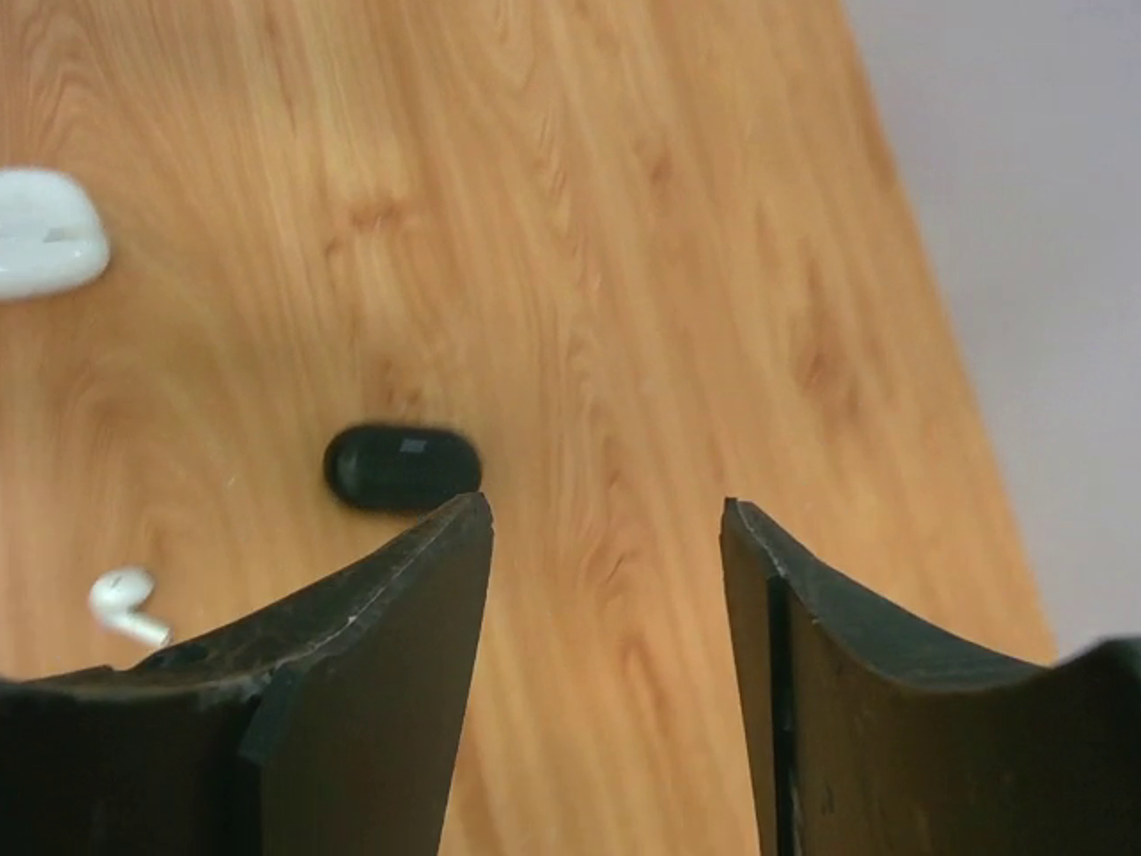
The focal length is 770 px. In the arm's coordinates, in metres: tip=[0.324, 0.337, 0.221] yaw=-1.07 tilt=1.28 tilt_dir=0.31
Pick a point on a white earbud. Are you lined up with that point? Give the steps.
White earbud: at (123, 589)
Going straight down, the gripper lands at: (366, 613)
Error right in the picture ~ -0.086 m
Error up in the picture ~ 0.003 m
Picture right, in the arm's axes = (cos(yaw), sin(yaw)) = (cos(-1.07), sin(-1.07)) = (0.480, -0.877)
Picture up, in the arm's axes = (-sin(yaw), cos(yaw)) = (0.877, 0.480)
Move = error right * picture right + error up * picture up = -0.086 * (0.480, -0.877) + 0.003 * (0.877, 0.480) = (-0.039, 0.077) m
New position = tip + move = (0.324, 0.337) + (-0.039, 0.077) = (0.285, 0.414) m
Length of the move = sqrt((-0.039)**2 + 0.077**2) = 0.086 m
Lined up (within 0.02 m)? 0.086 >= 0.02, so no
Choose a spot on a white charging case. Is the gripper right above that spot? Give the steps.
White charging case: at (8, 232)
Going straight down, the gripper lands at: (366, 613)
Error right in the picture ~ -0.144 m
Error up in the picture ~ 0.122 m
Picture right, in the arm's axes = (cos(yaw), sin(yaw)) = (cos(-1.07), sin(-1.07)) = (0.480, -0.877)
Picture up, in the arm's axes = (-sin(yaw), cos(yaw)) = (0.877, 0.480)
Move = error right * picture right + error up * picture up = -0.144 * (0.480, -0.877) + 0.122 * (0.877, 0.480) = (0.038, 0.185) m
New position = tip + move = (0.324, 0.337) + (0.038, 0.185) = (0.362, 0.522) m
Length of the move = sqrt(0.038**2 + 0.185**2) = 0.189 m
Lined up (within 0.02 m)? 0.189 >= 0.02, so no
